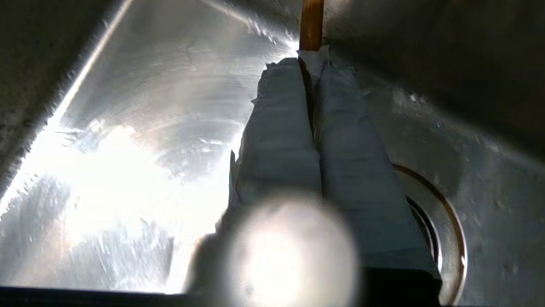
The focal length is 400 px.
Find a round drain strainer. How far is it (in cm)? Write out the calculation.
Pixel: (455, 265)
Opposite edges: (420, 175), (460, 293)
Apparent size = sqrt((460 - 420)^2 + (293 - 175)^2) = 125 px
True size ≈ 7.9 cm
Depth = focal length * true size / apparent size = 400 * 7.9 / 125 = 25.3 cm
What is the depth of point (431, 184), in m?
0.264
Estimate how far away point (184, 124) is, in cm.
27.3
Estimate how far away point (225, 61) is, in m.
0.278
